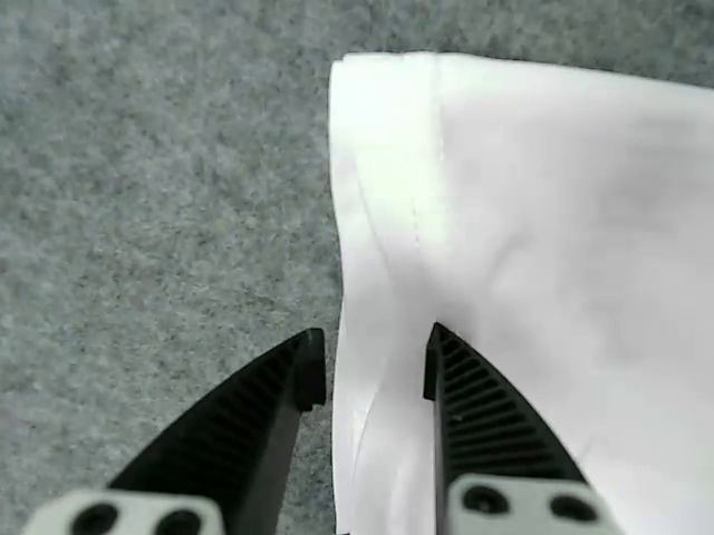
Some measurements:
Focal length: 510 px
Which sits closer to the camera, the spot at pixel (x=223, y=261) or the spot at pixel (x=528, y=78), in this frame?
the spot at pixel (x=528, y=78)
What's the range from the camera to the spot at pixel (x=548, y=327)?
Maybe 12.3 centimeters.
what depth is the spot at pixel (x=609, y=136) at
It's 11.2 centimeters away.
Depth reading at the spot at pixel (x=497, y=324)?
Approximately 12.4 centimeters.
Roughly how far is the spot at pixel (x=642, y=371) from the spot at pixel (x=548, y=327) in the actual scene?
Roughly 2.5 centimeters in a straight line.
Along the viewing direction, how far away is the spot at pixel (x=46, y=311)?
14.0 centimeters or so.
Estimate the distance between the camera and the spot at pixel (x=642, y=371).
Depth: 12.3 centimeters.
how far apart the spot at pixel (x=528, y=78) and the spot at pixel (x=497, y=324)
Estimated: 5.7 centimeters.
